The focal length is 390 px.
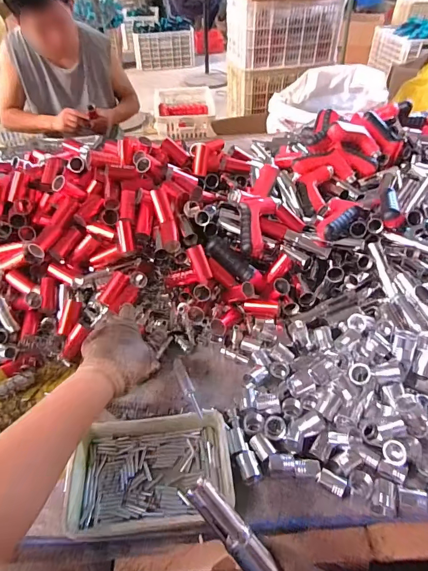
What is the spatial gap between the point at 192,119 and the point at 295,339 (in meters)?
2.05

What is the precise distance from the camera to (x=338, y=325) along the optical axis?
2.158 ft

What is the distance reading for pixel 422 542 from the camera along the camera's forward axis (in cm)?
46.7

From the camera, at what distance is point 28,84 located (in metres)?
1.46

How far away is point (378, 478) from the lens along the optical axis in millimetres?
496

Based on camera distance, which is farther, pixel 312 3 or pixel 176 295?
pixel 312 3

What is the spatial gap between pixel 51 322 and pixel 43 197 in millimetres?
267

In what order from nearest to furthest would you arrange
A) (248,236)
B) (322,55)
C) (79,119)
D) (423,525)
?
(423,525) < (248,236) < (79,119) < (322,55)

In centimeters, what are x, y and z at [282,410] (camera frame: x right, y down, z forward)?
(10.0, 18.2, 56.5)

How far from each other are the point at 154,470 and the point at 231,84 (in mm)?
2157

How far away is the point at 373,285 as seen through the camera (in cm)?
71.9

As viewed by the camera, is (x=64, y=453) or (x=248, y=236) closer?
(x=64, y=453)

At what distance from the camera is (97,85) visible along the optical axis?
1.50m

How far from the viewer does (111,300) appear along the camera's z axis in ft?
2.27

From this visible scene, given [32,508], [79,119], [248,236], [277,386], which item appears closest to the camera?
[32,508]

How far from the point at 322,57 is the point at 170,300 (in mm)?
1926

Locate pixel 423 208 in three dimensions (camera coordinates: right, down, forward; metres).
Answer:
(0.443, -0.162, 0.819)

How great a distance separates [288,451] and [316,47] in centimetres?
209.9

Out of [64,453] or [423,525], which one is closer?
[64,453]

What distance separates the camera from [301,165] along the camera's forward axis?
0.86m

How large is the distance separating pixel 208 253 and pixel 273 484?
0.39m

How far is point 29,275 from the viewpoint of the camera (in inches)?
28.70

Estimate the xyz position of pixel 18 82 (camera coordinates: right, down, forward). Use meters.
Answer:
(-0.734, -0.762, 1.453)
